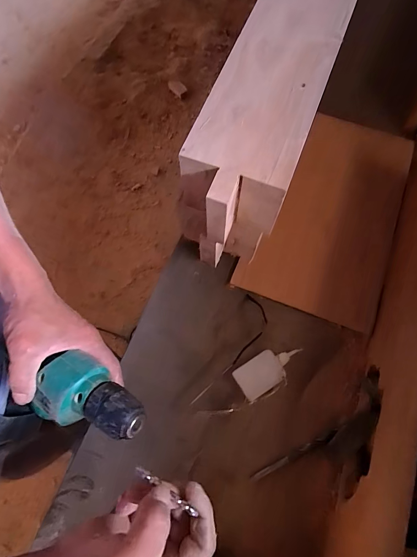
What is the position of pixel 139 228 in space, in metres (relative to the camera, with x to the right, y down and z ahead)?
(-0.314, -0.226, 1.426)

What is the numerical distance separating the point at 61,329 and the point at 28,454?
1.383 ft

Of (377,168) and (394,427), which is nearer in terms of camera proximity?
(394,427)

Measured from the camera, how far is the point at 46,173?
160.0 cm

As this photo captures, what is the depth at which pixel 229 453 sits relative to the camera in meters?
0.414

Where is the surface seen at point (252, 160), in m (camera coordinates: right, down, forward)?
(0.037, -0.100, 0.263)

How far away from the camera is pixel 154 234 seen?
1414 millimetres

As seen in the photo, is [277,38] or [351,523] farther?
[351,523]

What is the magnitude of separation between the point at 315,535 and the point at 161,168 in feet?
5.035

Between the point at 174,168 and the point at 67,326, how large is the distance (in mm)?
1418

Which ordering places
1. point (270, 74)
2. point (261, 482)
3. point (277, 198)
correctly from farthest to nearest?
point (261, 482) → point (270, 74) → point (277, 198)

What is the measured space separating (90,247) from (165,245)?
1.089 ft

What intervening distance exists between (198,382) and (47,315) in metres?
0.216

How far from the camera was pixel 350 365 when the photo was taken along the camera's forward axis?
444 millimetres

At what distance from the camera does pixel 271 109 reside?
0.918 feet

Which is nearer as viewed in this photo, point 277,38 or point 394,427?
point 277,38

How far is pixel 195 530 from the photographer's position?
0.248m

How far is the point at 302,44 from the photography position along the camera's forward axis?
0.979 feet

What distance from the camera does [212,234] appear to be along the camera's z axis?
308mm

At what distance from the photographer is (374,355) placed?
0.435 meters

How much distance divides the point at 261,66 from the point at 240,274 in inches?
11.50

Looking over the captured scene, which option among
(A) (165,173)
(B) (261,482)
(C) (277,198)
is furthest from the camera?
(A) (165,173)

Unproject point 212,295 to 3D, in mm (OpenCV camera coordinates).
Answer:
(6, 26, 486)
